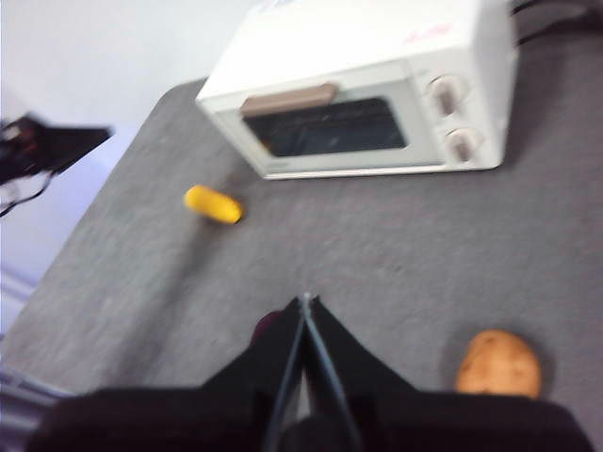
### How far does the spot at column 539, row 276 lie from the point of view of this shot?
around 44.1 cm

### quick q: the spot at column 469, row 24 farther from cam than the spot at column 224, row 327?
no

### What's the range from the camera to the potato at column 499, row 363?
around 36.3 cm

